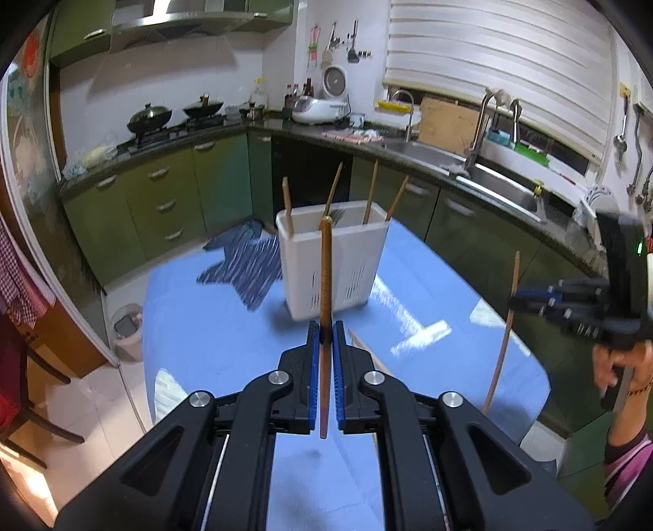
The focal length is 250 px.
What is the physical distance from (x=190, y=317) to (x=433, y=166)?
35.74 inches

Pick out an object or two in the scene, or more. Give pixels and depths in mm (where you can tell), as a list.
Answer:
- dark brown chopstick (325, 278)
- pale chopstick (505, 339)
- blue bench (203, 326): 360 mm

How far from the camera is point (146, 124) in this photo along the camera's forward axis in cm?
104.3

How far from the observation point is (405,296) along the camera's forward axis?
0.437 meters

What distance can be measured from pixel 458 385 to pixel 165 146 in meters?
1.611

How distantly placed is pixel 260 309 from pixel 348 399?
13.61 inches

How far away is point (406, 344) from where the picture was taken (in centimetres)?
35.9

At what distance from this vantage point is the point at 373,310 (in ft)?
1.342

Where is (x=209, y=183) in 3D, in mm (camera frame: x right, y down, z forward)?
(-753, -550, 1466)

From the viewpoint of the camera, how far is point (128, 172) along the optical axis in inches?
39.71

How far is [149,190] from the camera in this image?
1169 mm

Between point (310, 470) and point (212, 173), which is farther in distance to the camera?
point (212, 173)

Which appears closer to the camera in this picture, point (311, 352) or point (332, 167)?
point (311, 352)

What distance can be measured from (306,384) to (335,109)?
5.304 ft

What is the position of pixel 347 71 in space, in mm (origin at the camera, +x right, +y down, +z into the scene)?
(155, -1305, 1300)

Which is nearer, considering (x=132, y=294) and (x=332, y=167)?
(x=332, y=167)

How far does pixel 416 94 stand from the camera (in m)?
1.186

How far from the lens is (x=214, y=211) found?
1612 millimetres
